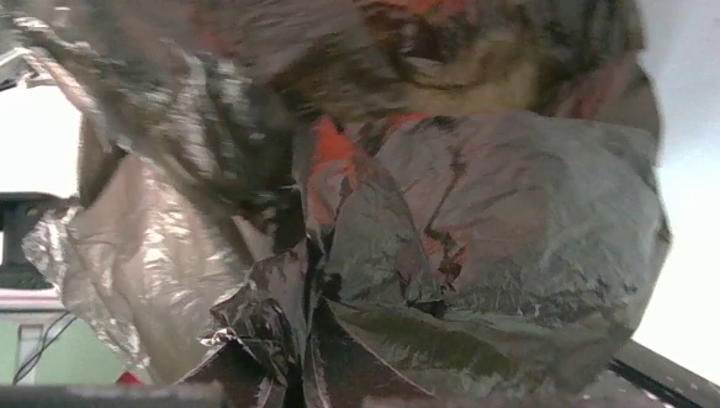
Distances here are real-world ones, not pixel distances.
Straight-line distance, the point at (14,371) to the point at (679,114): 89.9 cm.
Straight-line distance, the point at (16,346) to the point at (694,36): 91.7 cm.
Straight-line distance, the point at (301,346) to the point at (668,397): 43.0 cm.
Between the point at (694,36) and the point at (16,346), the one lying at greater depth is the point at (16,346).
